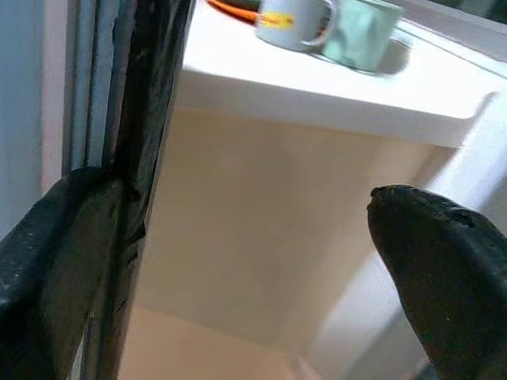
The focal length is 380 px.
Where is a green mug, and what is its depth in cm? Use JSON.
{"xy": [359, 39], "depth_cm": 43.9}
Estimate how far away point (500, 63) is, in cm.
38.3
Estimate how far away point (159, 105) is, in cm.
9.0
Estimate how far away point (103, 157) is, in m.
0.09
